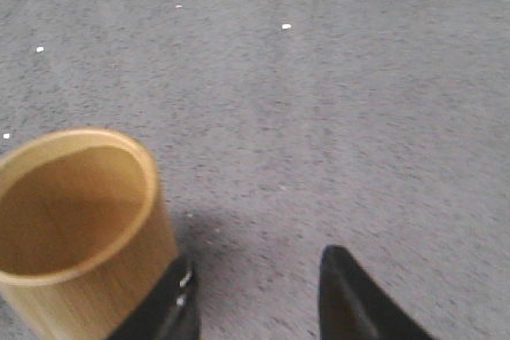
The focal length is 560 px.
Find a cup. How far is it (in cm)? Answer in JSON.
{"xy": [68, 232], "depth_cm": 29.8}
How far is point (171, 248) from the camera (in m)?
0.266
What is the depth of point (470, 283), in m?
0.346
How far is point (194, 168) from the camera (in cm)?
41.2
